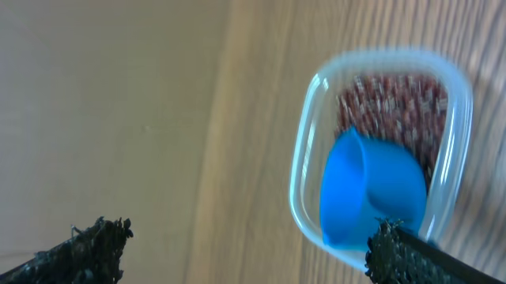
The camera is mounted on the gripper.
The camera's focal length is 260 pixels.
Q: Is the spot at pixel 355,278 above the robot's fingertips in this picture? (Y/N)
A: N
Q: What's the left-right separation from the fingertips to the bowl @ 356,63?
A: 8.2cm right
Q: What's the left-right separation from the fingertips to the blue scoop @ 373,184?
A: 7.8cm right
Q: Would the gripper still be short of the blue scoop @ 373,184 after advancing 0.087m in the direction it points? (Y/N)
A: N
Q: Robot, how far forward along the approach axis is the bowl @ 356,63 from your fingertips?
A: 13.7cm
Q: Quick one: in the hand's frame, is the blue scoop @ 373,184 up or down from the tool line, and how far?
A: 2.1cm down
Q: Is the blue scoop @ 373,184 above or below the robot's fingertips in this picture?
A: above
